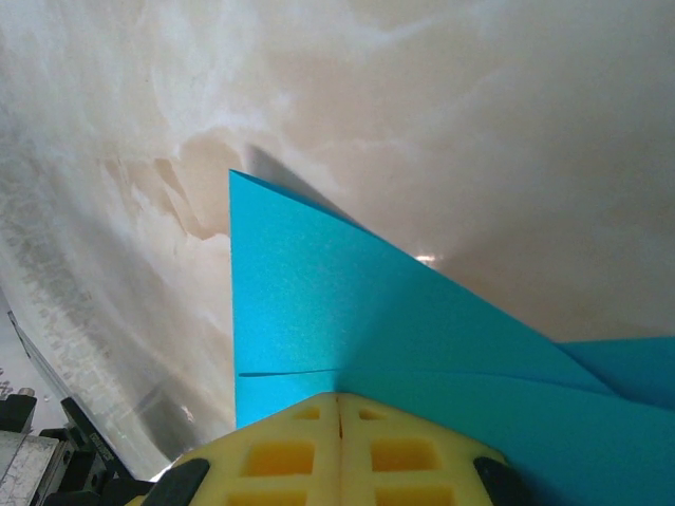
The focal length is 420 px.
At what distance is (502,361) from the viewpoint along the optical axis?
0.064 meters

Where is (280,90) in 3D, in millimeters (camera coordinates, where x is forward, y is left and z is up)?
(70, 10, 27)

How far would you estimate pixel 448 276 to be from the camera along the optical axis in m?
0.061

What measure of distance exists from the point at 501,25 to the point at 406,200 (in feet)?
0.082

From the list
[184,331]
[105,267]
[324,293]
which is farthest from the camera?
[105,267]

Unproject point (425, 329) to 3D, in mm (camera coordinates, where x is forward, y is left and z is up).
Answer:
(71, -15, -13)

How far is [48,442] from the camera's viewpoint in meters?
0.131

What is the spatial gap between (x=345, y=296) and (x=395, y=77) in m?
0.041

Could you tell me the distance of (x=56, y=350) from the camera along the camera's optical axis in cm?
38.3

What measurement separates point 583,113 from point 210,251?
0.292 ft

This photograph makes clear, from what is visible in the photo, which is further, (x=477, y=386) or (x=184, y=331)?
(x=184, y=331)

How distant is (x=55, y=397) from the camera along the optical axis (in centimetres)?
56.2

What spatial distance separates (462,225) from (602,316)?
0.066ft

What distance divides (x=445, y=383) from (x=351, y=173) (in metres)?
0.040

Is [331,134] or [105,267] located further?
[105,267]

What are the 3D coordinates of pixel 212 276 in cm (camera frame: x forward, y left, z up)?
(11.2, 3.4, -0.6)

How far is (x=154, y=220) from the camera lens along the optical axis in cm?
12.5

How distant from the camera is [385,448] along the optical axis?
70 millimetres

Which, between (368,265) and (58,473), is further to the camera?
(58,473)

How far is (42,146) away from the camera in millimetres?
174

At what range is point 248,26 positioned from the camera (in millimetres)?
70

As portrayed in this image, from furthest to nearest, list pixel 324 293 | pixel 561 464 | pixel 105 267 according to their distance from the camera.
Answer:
1. pixel 105 267
2. pixel 324 293
3. pixel 561 464

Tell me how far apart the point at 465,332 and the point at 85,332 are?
0.269 m
